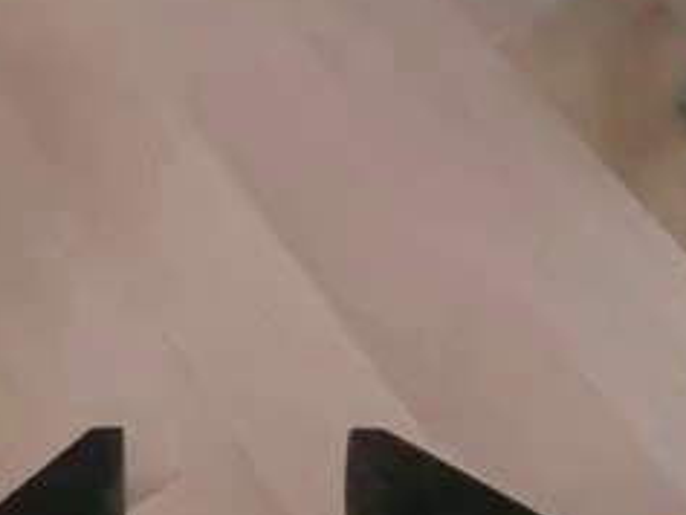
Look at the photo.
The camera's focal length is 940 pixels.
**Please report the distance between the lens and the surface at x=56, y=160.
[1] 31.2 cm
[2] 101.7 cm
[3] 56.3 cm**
[1]

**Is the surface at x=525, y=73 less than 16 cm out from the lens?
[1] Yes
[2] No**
[2]

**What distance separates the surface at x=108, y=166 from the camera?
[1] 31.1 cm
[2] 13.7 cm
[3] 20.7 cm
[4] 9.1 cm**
[1]

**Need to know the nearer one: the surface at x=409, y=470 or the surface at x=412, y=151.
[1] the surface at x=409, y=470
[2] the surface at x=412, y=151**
[1]

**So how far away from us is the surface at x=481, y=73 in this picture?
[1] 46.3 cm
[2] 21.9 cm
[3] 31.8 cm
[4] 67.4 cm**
[3]

